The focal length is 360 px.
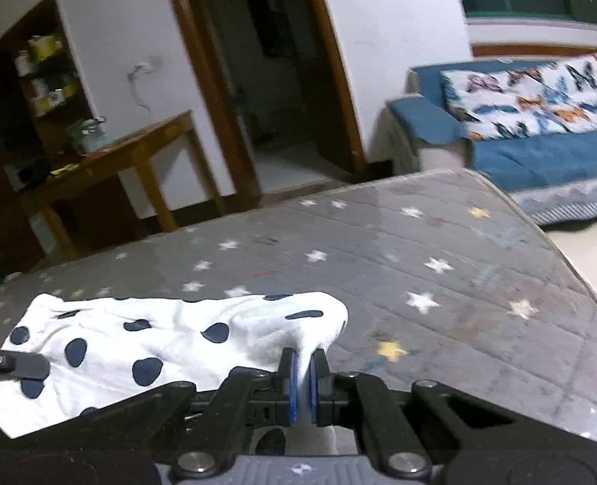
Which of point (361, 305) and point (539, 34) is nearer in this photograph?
point (361, 305)

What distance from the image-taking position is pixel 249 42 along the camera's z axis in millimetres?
3766

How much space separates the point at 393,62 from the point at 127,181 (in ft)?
6.448

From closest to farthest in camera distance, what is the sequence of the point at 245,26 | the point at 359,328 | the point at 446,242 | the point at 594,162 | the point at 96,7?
the point at 359,328, the point at 446,242, the point at 594,162, the point at 96,7, the point at 245,26

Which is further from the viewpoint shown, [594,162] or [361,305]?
[594,162]

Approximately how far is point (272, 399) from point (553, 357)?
0.223m

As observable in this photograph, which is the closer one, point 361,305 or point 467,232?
point 361,305

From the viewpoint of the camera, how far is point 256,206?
2.446 meters

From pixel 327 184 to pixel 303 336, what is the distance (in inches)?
92.31

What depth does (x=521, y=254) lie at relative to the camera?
0.306m

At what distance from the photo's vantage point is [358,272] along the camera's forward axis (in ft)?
1.176

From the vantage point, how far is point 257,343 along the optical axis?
16.3cm

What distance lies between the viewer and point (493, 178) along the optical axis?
123.9cm

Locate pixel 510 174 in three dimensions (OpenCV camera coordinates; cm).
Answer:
(82.9, -28.4, 121.6)

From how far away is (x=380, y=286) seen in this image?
32.9cm

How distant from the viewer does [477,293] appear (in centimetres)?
28.2

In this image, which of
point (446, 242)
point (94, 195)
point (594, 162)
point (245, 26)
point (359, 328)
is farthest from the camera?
point (245, 26)

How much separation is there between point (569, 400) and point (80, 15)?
285.5 cm

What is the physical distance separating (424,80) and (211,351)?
78.72 inches

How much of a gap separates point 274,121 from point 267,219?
381.9cm

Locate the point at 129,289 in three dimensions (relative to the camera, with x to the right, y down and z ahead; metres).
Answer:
(-0.242, 0.063, 0.469)

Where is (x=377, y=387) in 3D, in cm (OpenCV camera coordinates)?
(2.2, 3.9, 9.0)

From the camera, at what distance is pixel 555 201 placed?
1215 millimetres
